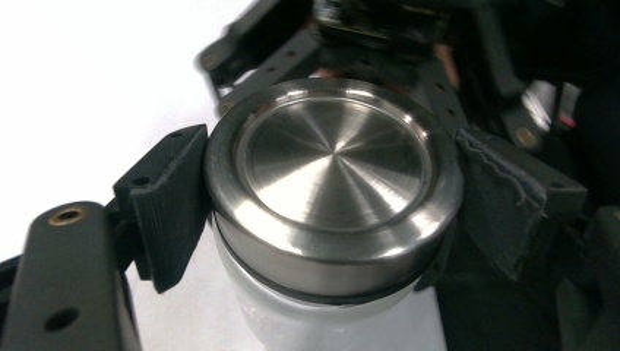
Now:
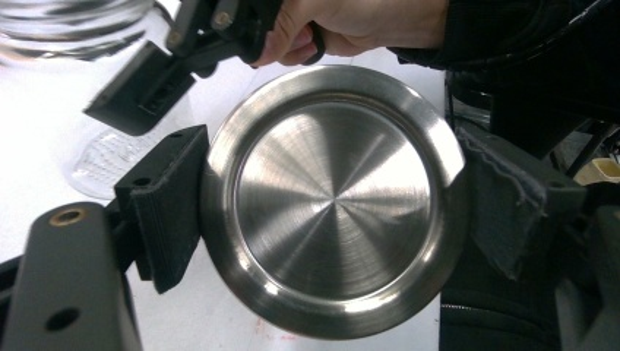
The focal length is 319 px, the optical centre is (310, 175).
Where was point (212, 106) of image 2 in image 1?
[159, 133]
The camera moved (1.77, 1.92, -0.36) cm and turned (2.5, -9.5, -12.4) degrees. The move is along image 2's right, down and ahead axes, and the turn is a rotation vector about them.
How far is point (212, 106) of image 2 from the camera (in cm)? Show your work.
In image 1: (159, 133)
Lens distortion: small
With the camera's turn undone = (159, 133) rotated by (-2.5, 9.5, 12.4) degrees = (230, 125)
Parallax in y = 125 - 106 = 19 px
Pixels from centre = 125 - 175 = -50 px
Depth = (focal length * move down - pixels from centre * move ahead) / parallax = (319 * 1.92 - (-50) * (-0.36)) / 19 = (612.48 - 18) / 19 = 594.48 / 19 = 31.3 cm
